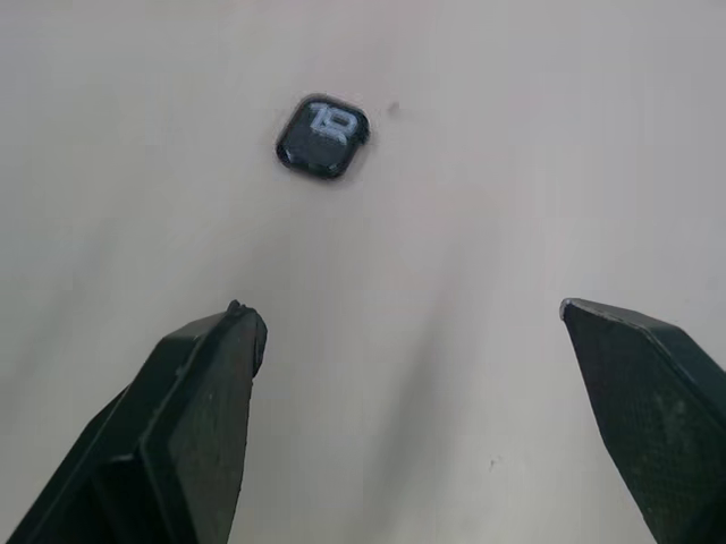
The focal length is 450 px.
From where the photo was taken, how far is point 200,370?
0.217 feet

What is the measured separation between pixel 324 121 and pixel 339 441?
129 millimetres

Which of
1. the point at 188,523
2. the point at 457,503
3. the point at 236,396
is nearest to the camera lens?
the point at 188,523

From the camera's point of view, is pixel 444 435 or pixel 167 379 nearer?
pixel 167 379

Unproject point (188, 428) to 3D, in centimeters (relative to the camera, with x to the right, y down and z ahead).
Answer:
(-2.4, 2.2, 6.0)

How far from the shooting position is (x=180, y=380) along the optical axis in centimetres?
6.2

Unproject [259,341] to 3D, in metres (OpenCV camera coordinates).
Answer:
(-0.024, 0.017, 0.102)

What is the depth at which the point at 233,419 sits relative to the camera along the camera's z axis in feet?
0.254

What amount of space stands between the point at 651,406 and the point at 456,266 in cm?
11.5

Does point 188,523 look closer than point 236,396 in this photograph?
Yes

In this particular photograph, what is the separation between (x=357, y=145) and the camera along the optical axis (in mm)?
193

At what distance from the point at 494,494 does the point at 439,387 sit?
39mm

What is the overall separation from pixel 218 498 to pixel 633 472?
0.068 meters

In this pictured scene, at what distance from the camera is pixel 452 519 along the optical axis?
0.485ft

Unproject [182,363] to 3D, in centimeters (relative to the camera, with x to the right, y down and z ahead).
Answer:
(-2.7, 1.4, 6.6)

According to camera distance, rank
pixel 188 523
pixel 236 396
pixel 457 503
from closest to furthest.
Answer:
pixel 188 523, pixel 236 396, pixel 457 503

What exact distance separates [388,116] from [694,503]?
18.5 cm

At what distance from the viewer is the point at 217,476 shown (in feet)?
0.224

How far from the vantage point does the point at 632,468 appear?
7.5 cm

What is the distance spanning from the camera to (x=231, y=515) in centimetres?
7.4

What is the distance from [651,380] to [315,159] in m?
0.150

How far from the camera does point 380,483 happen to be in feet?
0.495

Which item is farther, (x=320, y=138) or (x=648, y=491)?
(x=320, y=138)
